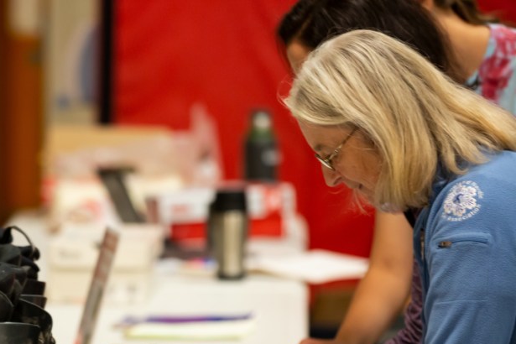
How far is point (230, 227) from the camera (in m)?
4.890
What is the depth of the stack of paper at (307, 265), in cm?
511.3
